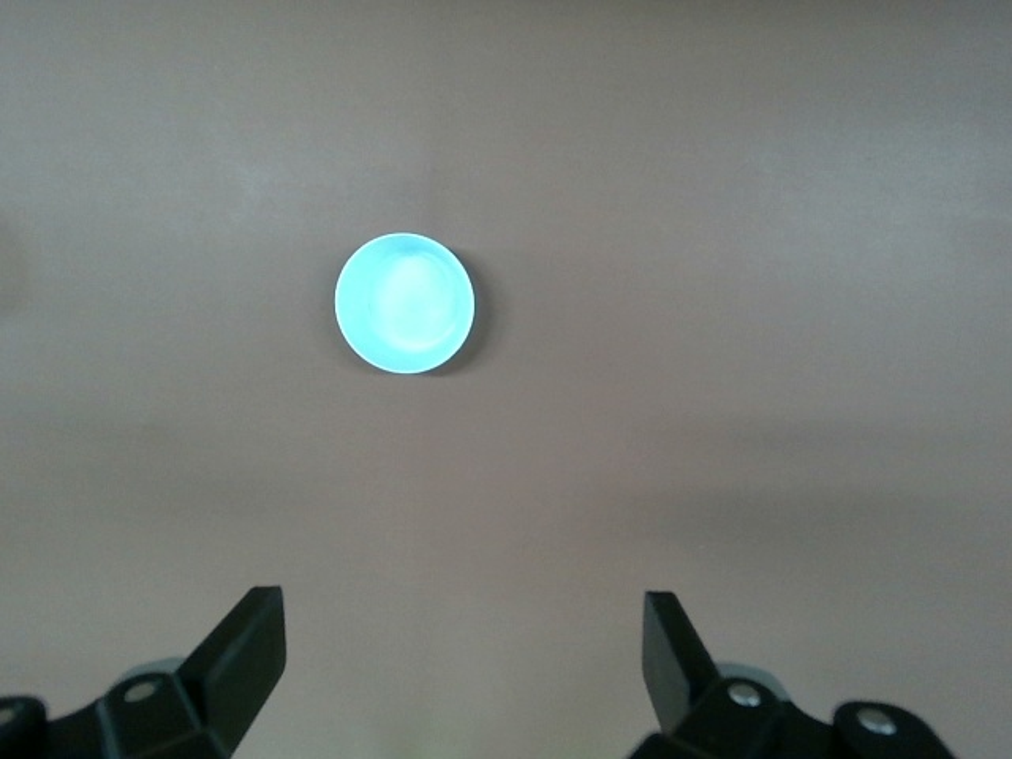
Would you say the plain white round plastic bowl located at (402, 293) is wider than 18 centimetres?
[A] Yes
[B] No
[B] No
